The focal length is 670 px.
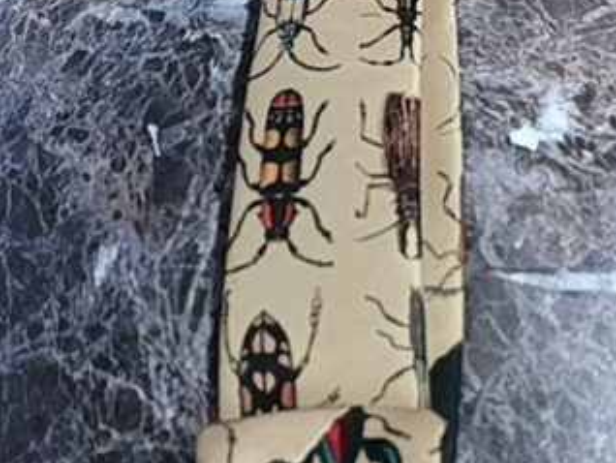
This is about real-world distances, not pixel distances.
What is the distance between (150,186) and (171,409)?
0.05 meters

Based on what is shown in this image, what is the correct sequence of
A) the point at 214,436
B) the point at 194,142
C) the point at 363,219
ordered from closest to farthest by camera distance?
the point at 214,436, the point at 363,219, the point at 194,142

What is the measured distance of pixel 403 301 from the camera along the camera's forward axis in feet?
0.35

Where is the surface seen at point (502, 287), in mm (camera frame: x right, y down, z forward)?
(35, 10, 117)

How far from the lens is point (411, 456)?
0.279 feet

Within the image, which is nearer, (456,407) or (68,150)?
(456,407)

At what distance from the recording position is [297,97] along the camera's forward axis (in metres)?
0.13

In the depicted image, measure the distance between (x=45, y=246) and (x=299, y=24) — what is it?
0.232 ft

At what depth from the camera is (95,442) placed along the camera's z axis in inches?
4.35

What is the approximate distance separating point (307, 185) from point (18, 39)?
0.09 meters

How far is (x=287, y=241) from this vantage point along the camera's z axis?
11.6 centimetres

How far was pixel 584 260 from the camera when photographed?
0.12 m

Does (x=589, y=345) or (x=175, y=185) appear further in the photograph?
(x=175, y=185)

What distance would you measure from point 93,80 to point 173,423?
0.268 feet

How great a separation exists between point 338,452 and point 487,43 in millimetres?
98

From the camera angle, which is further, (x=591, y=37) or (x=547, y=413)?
(x=591, y=37)

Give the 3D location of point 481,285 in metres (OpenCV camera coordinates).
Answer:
(0.031, 0.010, 0.118)

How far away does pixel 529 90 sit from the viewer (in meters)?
0.14

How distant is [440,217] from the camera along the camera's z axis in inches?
4.73

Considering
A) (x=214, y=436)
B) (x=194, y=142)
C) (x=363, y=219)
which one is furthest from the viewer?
(x=194, y=142)

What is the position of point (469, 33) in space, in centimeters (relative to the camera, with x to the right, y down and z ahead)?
(3.7, -4.5, 14.4)

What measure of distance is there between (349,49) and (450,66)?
2.2 cm

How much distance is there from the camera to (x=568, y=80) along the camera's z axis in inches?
5.36
